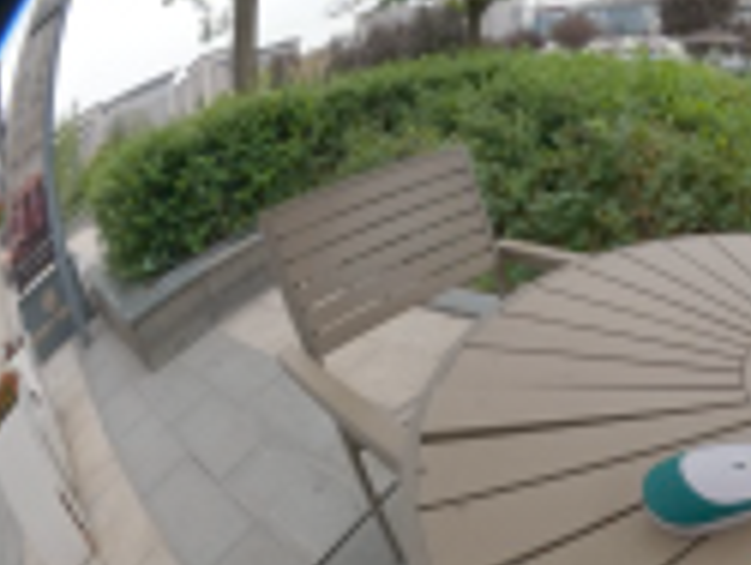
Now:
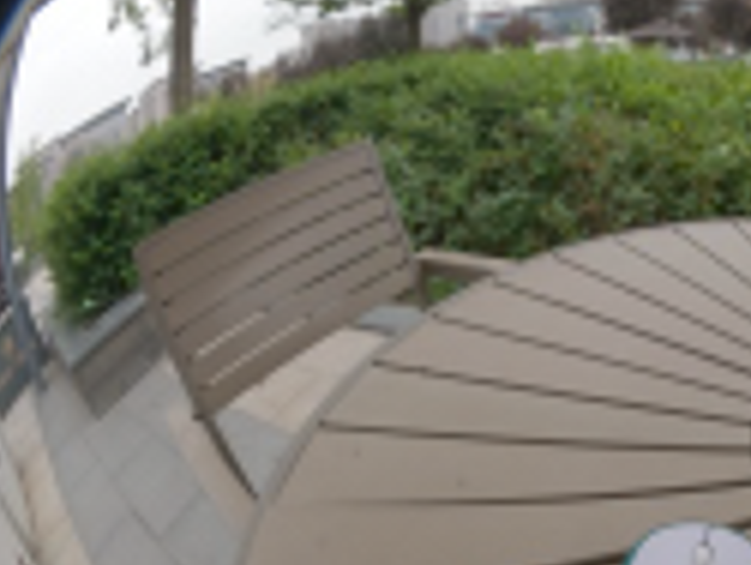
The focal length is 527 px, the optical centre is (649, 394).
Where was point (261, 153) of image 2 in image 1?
[327, 137]
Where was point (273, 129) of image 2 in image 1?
[339, 115]
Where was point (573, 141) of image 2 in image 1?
[629, 150]
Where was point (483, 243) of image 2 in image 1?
[542, 236]
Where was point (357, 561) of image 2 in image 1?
[501, 415]
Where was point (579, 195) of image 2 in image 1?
[632, 200]
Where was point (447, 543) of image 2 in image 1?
[558, 407]
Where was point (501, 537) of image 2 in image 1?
[590, 405]
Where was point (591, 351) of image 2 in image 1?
[645, 315]
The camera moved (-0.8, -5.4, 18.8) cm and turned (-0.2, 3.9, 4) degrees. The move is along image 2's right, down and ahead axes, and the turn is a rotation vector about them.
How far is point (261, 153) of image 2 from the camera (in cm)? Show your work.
Same point in image 1: (327, 137)
Lens distortion: too large to triangulate
Depth by eye ≈ 224.6 cm
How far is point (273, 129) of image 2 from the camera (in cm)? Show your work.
Same point in image 1: (339, 115)
Lens distortion: too large to triangulate
Depth by eye ≈ 227.8 cm
